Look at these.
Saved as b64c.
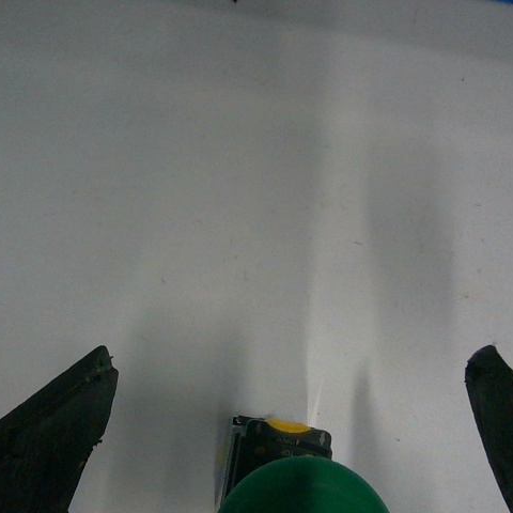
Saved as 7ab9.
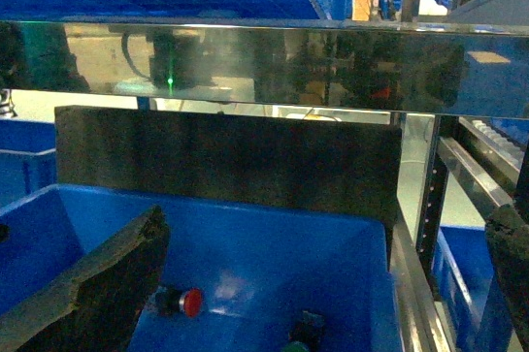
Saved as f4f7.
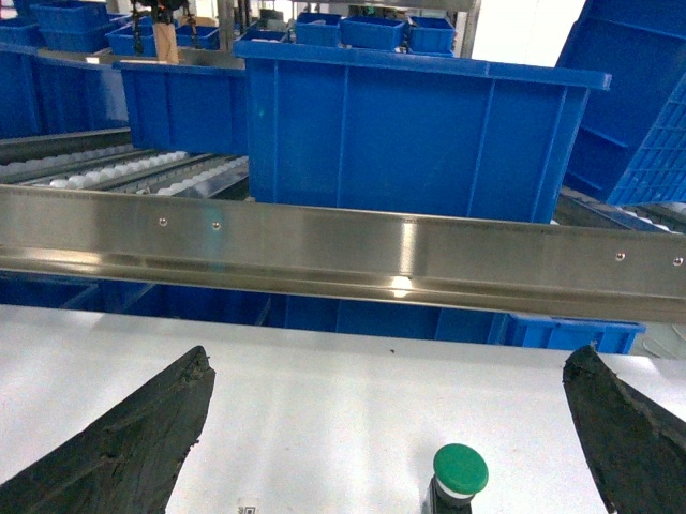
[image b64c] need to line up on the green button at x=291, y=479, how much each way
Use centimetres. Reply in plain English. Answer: Needs 0.1cm left and 1.1cm down to point at the green button at x=291, y=479.
